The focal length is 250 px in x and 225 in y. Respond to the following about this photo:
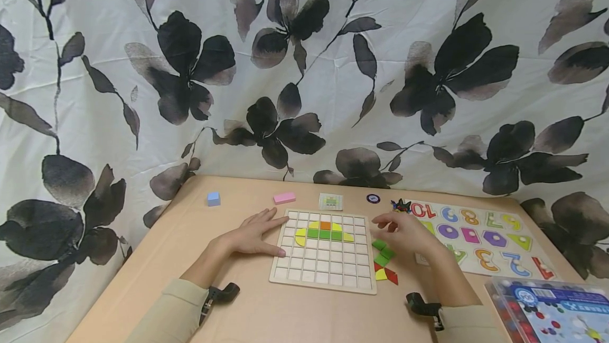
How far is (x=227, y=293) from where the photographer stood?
0.457 metres

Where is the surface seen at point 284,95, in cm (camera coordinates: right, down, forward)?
(-4.9, -20.6, 60.3)

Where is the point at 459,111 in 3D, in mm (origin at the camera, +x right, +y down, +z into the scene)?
(354, -151, 576)

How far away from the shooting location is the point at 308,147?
2.222 ft

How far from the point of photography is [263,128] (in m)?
0.666

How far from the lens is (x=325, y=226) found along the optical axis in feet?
2.075

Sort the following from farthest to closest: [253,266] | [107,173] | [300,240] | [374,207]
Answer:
[374,207] → [300,240] → [253,266] → [107,173]

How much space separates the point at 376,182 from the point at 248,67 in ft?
1.632

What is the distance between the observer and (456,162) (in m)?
0.666

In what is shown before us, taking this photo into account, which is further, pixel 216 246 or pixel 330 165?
pixel 330 165

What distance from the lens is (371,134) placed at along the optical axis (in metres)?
0.645

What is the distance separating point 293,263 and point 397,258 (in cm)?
23.9

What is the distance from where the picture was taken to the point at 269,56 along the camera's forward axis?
50.9 centimetres

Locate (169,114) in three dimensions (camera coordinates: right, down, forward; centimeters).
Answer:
(-30.0, -14.0, 54.1)

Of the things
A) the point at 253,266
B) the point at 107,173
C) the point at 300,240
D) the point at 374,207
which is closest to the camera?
the point at 107,173

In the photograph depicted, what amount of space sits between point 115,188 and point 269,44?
17.62 inches

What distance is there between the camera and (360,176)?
2.430 ft

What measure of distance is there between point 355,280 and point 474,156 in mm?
462

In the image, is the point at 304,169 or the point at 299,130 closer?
the point at 299,130

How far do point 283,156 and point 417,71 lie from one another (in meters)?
0.397

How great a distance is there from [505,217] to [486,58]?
46.6 cm

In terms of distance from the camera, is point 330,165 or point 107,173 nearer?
point 107,173

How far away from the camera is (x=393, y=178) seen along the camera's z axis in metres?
0.733
